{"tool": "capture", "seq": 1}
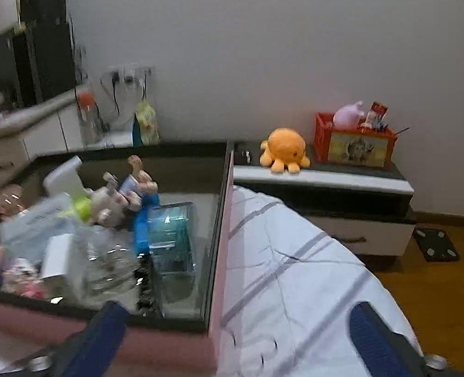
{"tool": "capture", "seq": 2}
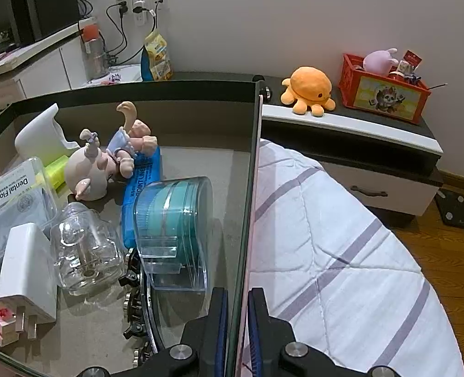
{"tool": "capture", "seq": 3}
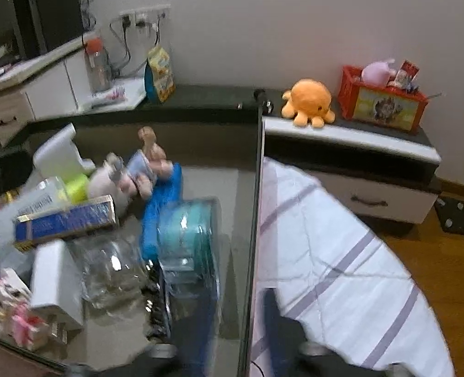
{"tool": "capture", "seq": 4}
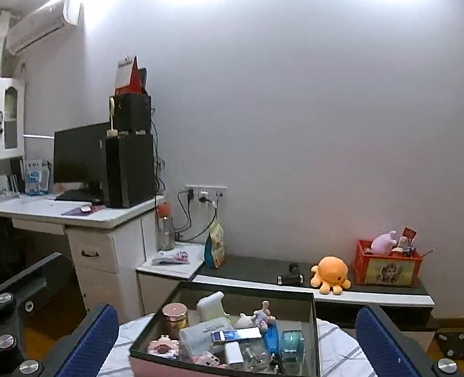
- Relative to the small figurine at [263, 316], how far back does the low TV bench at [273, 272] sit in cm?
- 89.7 centimeters.
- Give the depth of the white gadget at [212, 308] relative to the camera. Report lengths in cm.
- 49.4 centimeters.
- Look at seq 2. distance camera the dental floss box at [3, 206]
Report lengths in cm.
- 15.1 centimeters.
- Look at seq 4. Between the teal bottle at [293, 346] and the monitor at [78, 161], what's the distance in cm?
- 166.6 centimeters.
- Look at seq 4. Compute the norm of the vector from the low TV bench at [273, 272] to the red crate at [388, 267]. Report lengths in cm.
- 57.9 centimeters.
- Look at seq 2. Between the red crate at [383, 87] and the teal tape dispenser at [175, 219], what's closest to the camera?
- The teal tape dispenser.
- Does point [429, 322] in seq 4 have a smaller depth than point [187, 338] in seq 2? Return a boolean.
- False
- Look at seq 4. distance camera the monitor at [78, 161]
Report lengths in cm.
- 159.4 centimeters.
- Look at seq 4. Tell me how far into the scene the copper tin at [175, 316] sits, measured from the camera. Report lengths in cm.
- 44.4 centimeters.
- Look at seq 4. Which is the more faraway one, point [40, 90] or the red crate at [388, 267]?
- Point [40, 90].
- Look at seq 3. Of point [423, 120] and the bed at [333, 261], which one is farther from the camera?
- Point [423, 120].
